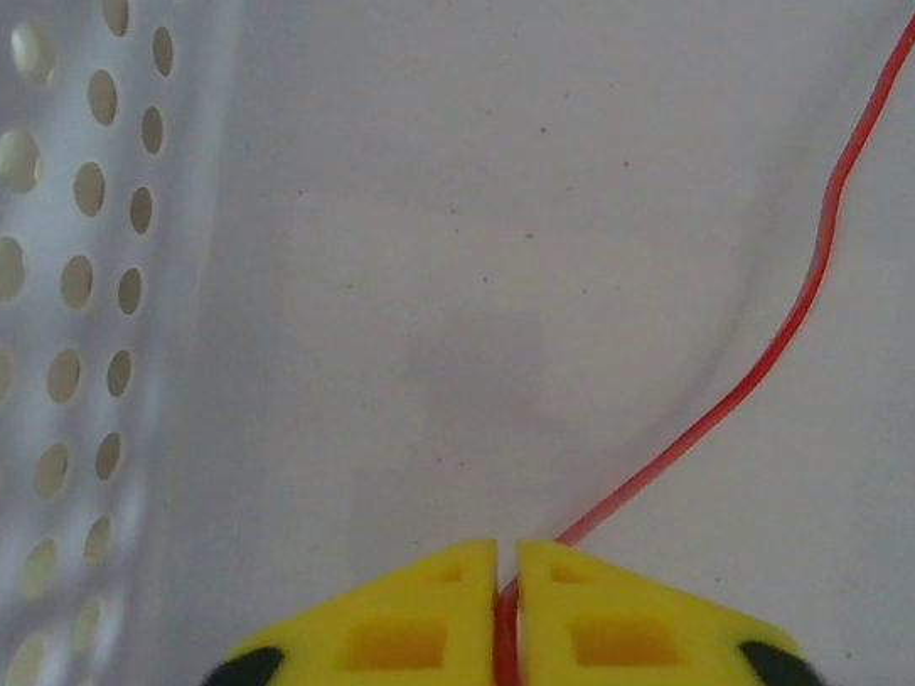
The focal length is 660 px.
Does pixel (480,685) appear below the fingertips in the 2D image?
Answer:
yes
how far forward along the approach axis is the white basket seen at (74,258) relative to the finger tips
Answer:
approx. 2.8 cm
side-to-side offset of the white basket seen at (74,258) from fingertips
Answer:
6.7 cm left
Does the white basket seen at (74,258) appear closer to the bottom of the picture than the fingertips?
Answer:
no
